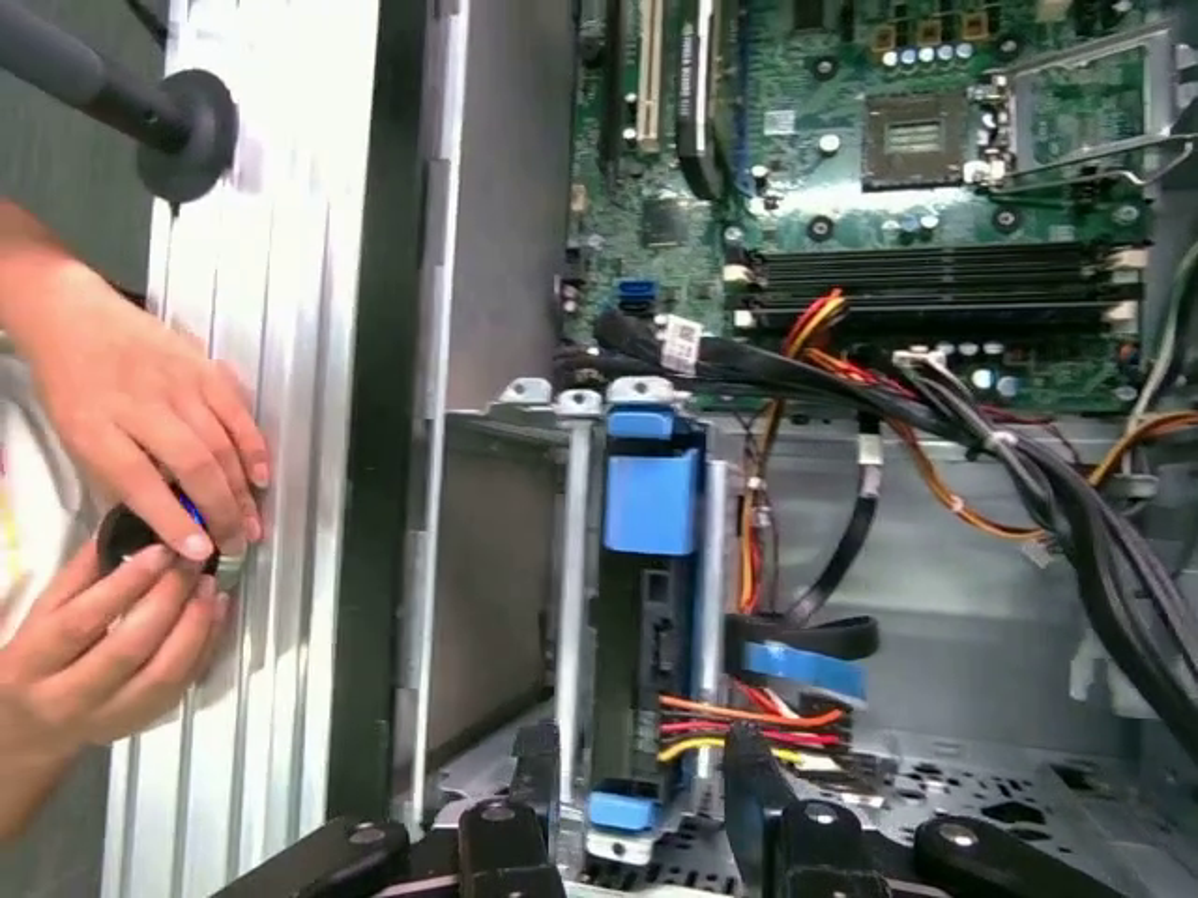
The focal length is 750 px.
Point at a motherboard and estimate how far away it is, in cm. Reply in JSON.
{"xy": [946, 163], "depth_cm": 31.5}
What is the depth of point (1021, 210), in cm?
30.7
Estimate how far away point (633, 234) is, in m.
0.355
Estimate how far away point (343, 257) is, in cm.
42.7
